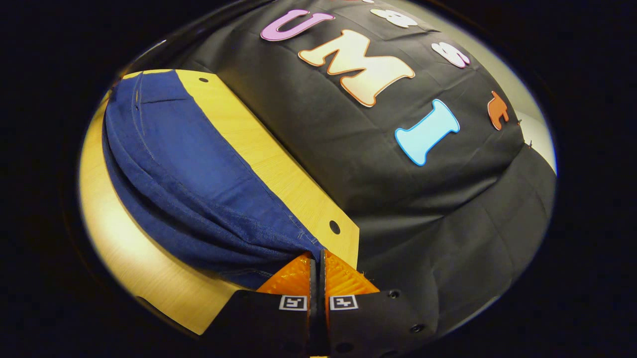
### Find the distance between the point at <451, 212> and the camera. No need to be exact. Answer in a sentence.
The photo places the point at <451, 212> at a depth of 57 centimetres.

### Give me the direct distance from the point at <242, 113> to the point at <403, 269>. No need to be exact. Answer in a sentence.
Between the point at <242, 113> and the point at <403, 269>, the distance is 110 centimetres.

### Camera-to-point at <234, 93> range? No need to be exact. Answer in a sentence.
The camera sees the point at <234, 93> at a depth of 55 centimetres.

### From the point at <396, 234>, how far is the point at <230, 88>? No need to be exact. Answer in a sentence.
The distance of the point at <396, 234> from the point at <230, 88> is about 114 centimetres.

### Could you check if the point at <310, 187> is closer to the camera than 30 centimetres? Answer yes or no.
no

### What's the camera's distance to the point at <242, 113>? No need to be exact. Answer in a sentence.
Seen from the camera, the point at <242, 113> lies at a depth of 54 centimetres.

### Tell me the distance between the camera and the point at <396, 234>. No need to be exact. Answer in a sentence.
In this image, the depth of the point at <396, 234> is roughly 69 centimetres.

